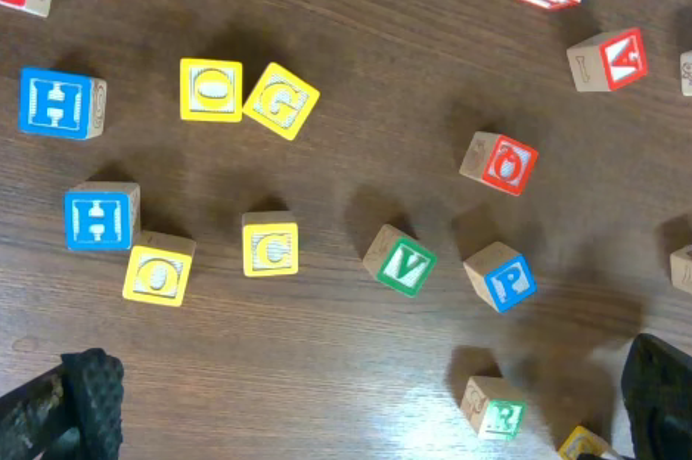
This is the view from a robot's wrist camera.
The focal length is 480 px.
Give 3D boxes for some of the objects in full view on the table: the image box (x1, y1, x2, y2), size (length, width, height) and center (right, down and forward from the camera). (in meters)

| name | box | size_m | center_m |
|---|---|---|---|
| blue letter block | [19, 68, 106, 140] | [0.034, 0.031, 0.032] | [-0.140, -0.063, 0.242] |
| yellow letter block | [122, 231, 196, 307] | [0.035, 0.031, 0.030] | [-0.104, 0.019, 0.274] |
| yellow letter block | [242, 212, 298, 277] | [0.033, 0.029, 0.030] | [-0.045, 0.006, 0.284] |
| red letter block | [460, 131, 539, 196] | [0.033, 0.030, 0.031] | [0.095, -0.043, 0.301] |
| red letter block | [567, 28, 648, 91] | [0.033, 0.033, 0.032] | [0.167, -0.110, 0.299] |

